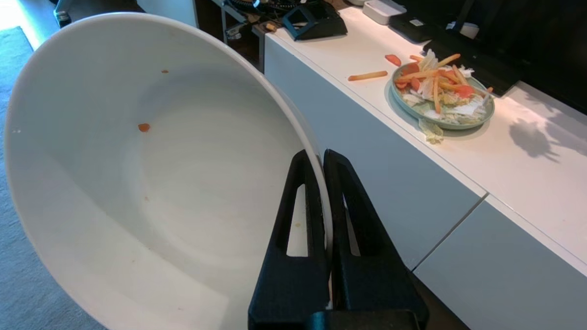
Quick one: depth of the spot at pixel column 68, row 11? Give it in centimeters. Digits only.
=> 132.3
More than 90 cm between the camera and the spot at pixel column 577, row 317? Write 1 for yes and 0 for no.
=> 0
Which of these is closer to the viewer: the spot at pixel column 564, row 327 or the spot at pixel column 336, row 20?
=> spot at pixel column 564, row 327
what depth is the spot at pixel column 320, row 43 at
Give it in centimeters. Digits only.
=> 72.8
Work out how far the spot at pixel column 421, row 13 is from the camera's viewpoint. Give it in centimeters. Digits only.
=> 82.4
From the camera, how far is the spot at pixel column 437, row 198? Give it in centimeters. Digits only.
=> 54.8
